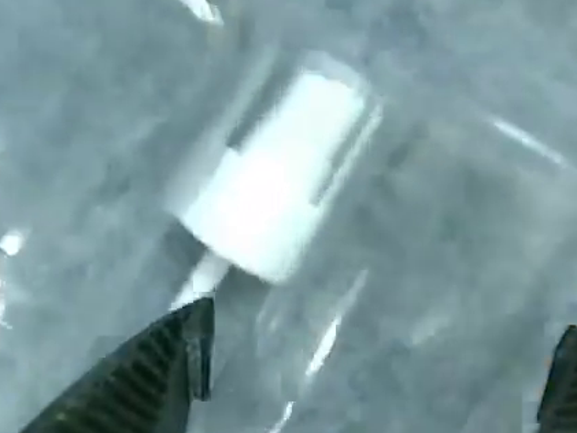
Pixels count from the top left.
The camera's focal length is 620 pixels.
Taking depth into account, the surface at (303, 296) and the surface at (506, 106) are 5.7 cm apart.
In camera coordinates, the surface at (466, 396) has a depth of 13.0 cm.
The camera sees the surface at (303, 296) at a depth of 13.2 cm.
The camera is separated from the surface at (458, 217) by 12.7 cm.
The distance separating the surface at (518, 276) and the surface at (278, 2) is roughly 7.4 cm.
